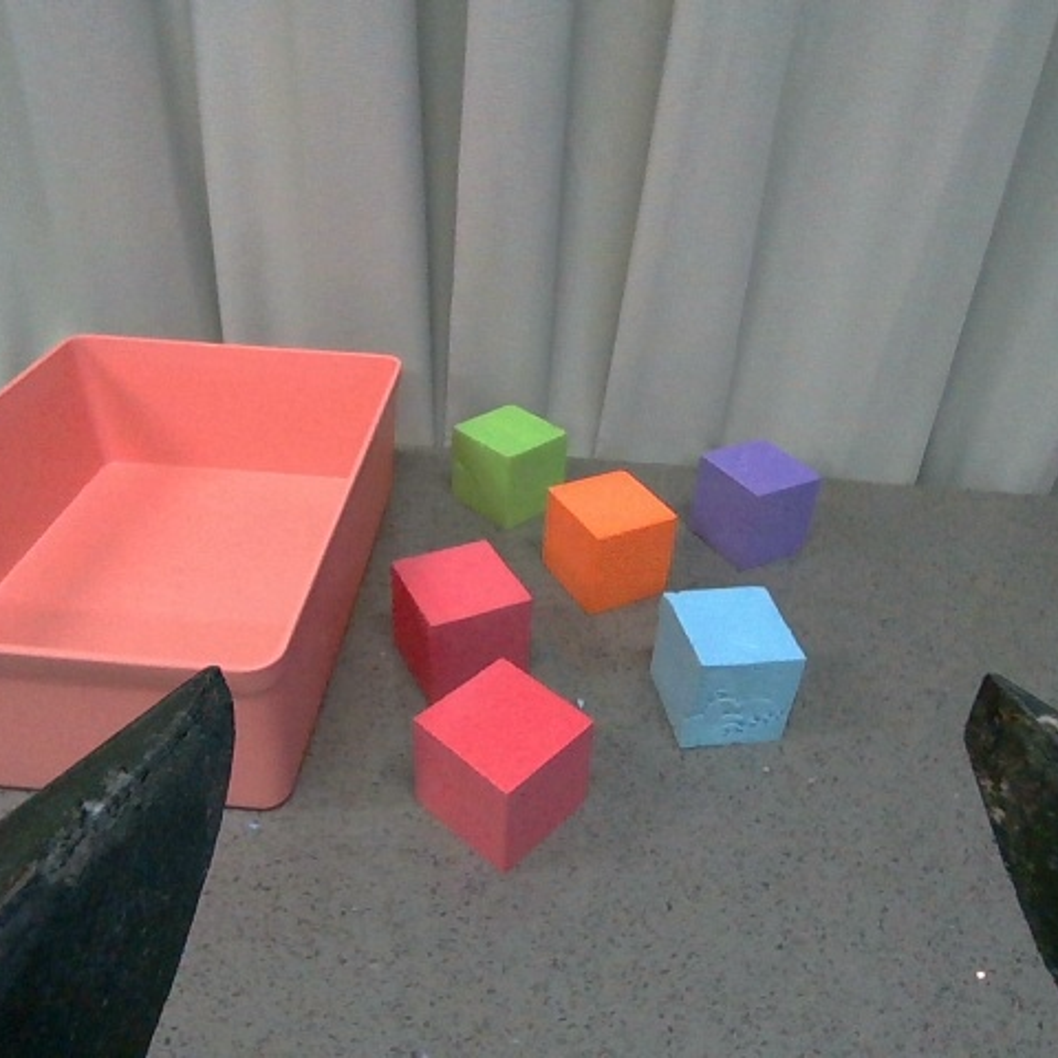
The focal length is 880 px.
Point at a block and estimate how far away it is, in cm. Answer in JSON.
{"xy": [501, 743], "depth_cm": 38.8}
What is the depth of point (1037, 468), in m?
0.693
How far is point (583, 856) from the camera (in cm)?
40.9
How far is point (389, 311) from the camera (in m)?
0.683
